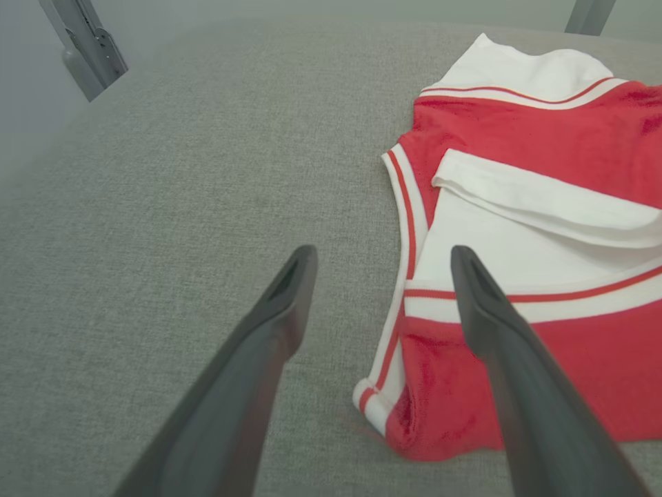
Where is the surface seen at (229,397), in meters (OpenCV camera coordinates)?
(-0.019, 0.028, 0.066)

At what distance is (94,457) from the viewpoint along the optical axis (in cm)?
14.7

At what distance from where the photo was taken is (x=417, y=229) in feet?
0.57

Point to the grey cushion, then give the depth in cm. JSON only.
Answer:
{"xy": [138, 206], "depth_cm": 20.9}

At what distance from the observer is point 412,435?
0.376ft

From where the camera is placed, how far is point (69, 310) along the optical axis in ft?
0.58

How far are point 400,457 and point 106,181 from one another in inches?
9.10

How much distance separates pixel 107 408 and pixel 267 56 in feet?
0.96

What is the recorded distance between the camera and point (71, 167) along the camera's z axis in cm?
24.4

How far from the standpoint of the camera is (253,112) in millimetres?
254

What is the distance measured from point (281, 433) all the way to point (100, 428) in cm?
7.7

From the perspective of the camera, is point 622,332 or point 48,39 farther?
point 48,39

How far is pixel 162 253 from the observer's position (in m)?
0.19

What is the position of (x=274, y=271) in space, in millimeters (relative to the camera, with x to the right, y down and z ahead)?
(-28, 11, 175)

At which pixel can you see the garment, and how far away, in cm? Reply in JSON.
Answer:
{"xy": [657, 359], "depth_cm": 12.4}

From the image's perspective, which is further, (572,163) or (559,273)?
(572,163)

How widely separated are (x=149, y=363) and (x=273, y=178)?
0.380 feet

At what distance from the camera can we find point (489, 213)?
6.68 inches

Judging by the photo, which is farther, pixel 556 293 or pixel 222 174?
pixel 222 174
